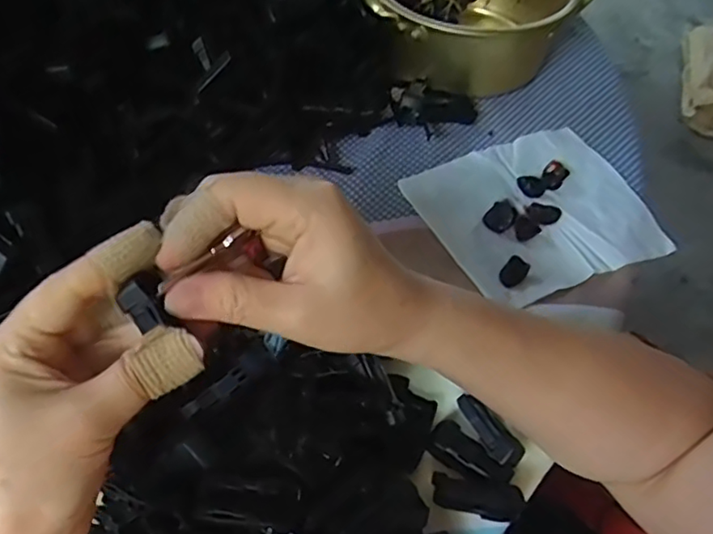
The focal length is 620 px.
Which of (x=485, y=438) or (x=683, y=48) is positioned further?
(x=683, y=48)

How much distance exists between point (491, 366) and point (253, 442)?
11.9cm

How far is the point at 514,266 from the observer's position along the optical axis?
17.01 inches

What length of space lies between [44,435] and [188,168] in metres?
0.29

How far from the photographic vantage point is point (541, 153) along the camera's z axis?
1.719 feet

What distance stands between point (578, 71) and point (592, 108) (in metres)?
0.04

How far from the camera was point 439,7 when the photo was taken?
0.62 meters

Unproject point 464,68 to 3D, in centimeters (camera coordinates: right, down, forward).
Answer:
(9.0, -16.9, 55.3)

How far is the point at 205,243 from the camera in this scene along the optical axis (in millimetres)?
238

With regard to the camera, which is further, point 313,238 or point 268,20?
point 268,20

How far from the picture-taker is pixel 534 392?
313mm

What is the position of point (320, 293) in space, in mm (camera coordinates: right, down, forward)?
(-14, 10, 239)

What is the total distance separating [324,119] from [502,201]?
14.9 cm

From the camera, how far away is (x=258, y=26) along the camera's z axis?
17.75 inches

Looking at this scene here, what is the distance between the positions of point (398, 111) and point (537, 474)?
311mm

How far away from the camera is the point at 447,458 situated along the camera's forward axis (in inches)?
13.77

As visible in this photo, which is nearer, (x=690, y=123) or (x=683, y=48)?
(x=690, y=123)

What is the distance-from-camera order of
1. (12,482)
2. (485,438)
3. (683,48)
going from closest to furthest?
(12,482), (485,438), (683,48)

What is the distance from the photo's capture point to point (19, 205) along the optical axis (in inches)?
13.12

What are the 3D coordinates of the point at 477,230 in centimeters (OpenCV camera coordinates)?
(8.6, -2.6, 46.2)

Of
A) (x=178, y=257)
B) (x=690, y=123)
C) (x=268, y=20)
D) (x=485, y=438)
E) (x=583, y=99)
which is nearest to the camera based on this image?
(x=178, y=257)

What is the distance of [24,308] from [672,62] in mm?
2393

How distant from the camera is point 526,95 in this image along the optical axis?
579 mm
